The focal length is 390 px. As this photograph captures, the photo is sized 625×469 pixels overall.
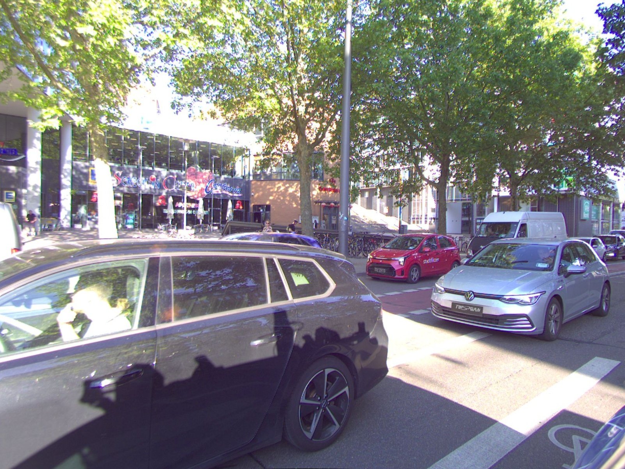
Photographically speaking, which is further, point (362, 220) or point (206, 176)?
point (362, 220)

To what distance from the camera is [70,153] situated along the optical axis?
117 ft

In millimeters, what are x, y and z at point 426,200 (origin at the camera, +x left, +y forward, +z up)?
(-21941, 74878, 6260)

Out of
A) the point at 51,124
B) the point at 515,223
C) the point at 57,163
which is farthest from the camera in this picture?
the point at 57,163

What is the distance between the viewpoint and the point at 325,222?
50687mm

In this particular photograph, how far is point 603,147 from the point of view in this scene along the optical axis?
27992 mm

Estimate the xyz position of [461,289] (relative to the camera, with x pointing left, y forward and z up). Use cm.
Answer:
(-226, 592, -80)

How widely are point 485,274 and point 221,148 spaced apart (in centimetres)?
4123

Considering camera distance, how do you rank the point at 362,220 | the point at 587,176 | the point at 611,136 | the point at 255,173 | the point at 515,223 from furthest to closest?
the point at 362,220 > the point at 255,173 > the point at 587,176 > the point at 611,136 > the point at 515,223

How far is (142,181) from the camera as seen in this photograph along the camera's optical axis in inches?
1528

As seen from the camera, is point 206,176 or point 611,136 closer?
point 611,136

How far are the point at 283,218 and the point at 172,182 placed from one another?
1272 cm

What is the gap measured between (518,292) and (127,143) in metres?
48.3

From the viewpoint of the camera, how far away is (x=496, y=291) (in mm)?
5603

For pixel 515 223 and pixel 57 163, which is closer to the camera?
pixel 515 223

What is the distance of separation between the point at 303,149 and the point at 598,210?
194 feet

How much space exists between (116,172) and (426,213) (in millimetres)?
55460

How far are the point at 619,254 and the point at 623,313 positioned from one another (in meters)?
20.9

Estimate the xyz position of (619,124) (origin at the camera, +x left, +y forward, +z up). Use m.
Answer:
(-21.35, 27.21, 7.37)

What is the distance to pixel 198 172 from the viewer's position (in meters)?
42.4

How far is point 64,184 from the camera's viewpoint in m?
33.7

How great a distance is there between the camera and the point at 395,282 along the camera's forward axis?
448 inches

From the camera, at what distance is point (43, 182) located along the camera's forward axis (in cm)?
3320
